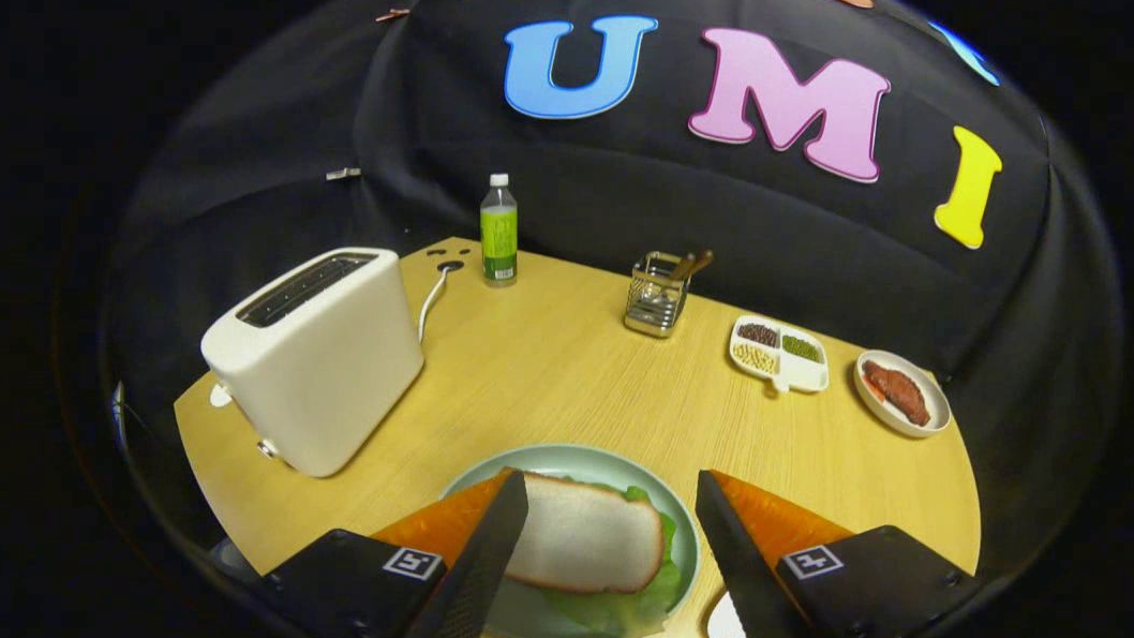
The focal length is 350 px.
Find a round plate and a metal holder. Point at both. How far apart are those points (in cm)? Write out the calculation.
Round plate: at (612, 471), depth ≈ 28.0 cm
Metal holder: at (655, 305), depth ≈ 50.0 cm
Offset across the image ≈ 19.5 cm
Depth offset = 50.0 − 28.0 = 22.0 cm
Distance = √(offset across the image² + depth offset²) = √(19.5² + 22.0²) = 29.4 cm
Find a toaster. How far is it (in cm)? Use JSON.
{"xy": [340, 337], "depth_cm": 21.8}
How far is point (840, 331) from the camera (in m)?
0.645
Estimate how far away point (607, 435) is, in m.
0.345
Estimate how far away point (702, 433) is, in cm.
36.4
